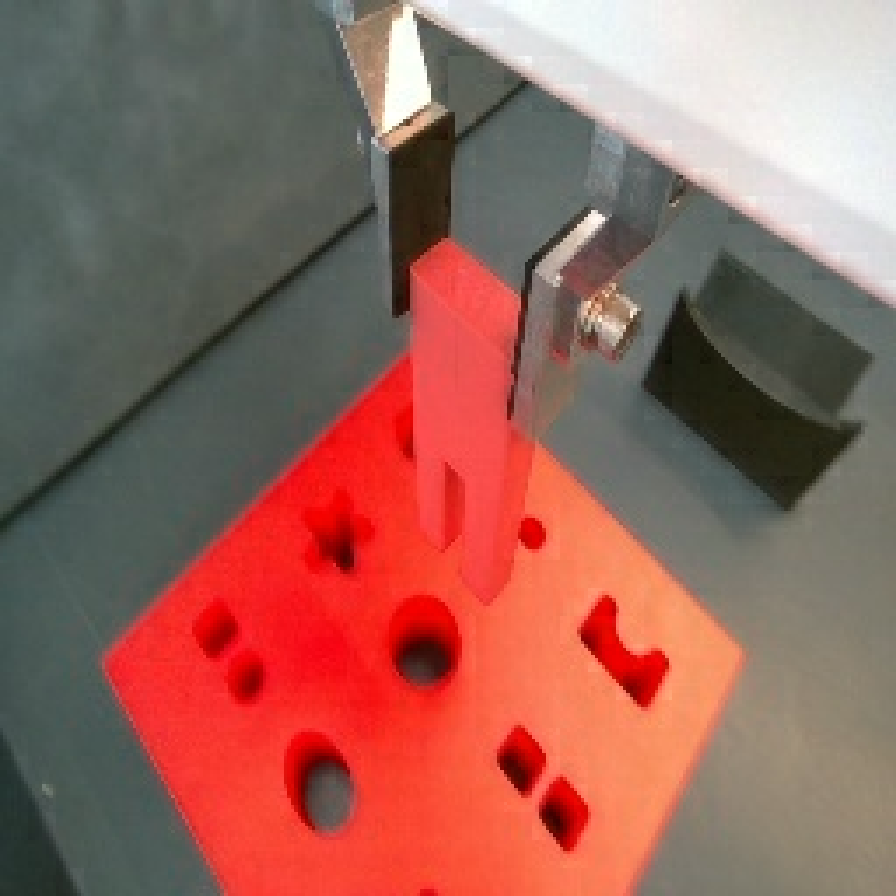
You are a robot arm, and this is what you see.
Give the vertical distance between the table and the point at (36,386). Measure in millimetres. 39 mm.
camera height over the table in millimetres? 320 mm.
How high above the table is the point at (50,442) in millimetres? 19 mm.
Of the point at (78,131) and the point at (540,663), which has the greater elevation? The point at (78,131).
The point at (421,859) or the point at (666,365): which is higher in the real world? The point at (421,859).
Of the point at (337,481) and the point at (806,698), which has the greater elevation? The point at (337,481).
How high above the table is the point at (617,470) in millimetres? 0 mm.
